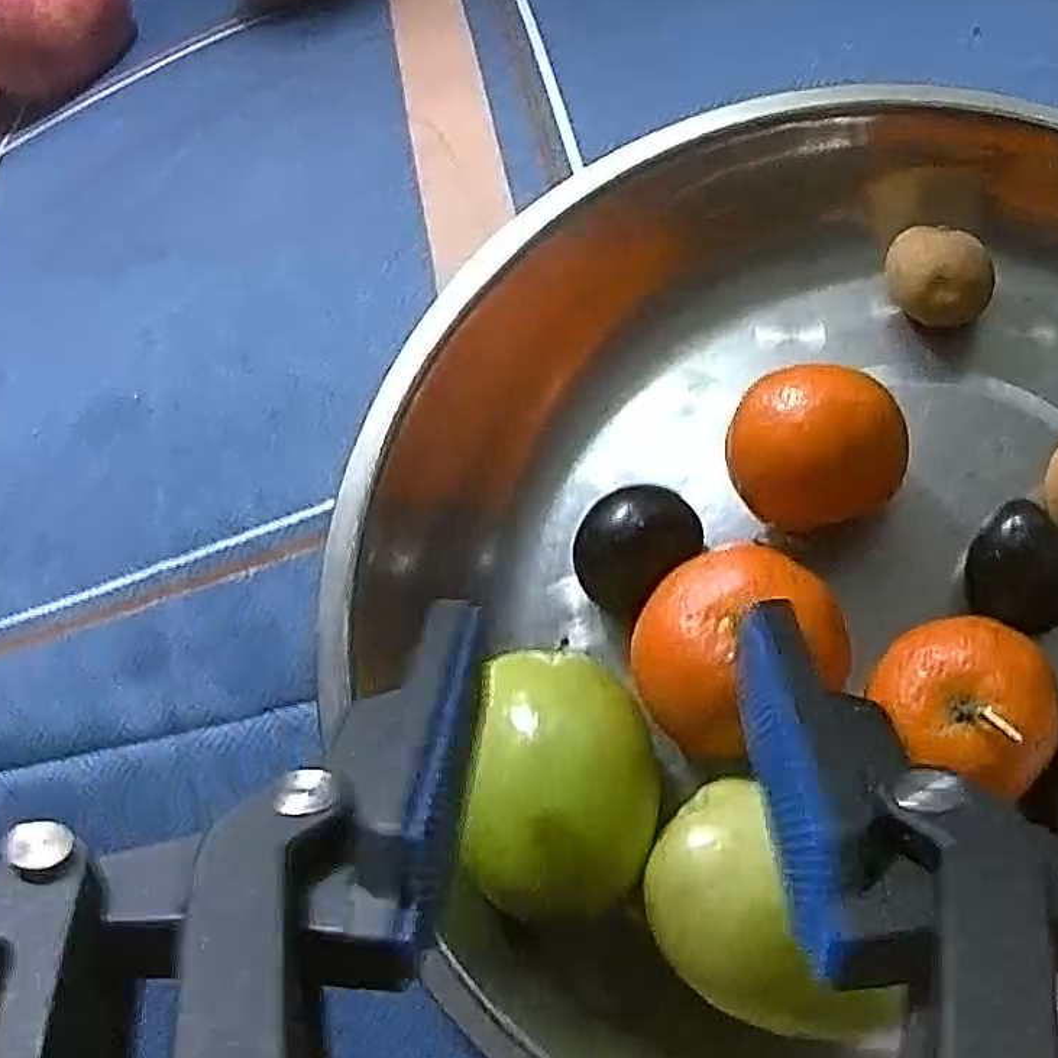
[request] If the orange at [817, 447] is pushed straight away from the green apple, which way does the orange at [817, 447] slide in the image, left or right?
(a) right
(b) left
[reply] (a) right
[request] If the image were flipped only top to bottom, which side of the green apple would the orange at [817, 447] be on, left or right?
(a) right
(b) left
[reply] (a) right
[request] If y coordinates were measured upward from the bottom edge of the photo, which of the orange at [817, 447] or the green apple would have the larger y?
(a) the orange
(b) the green apple
[reply] (a) the orange
